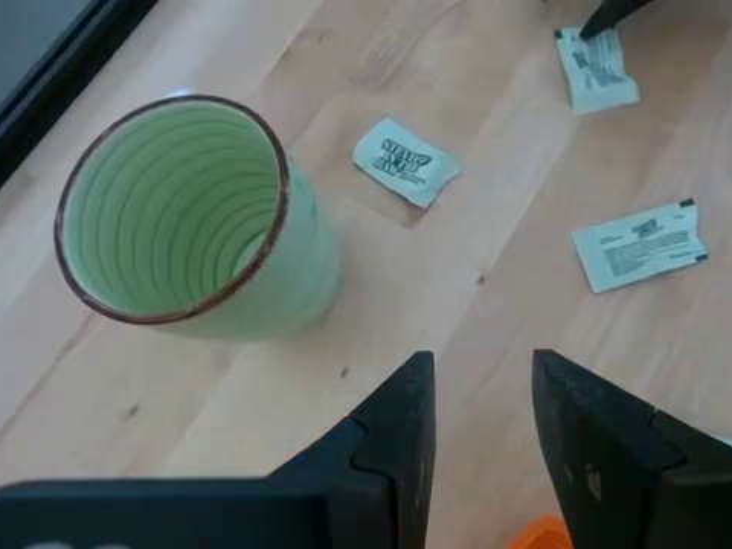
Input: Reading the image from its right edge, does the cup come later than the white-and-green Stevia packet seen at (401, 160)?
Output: yes
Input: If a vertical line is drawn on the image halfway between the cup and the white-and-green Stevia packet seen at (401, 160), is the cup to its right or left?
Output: left
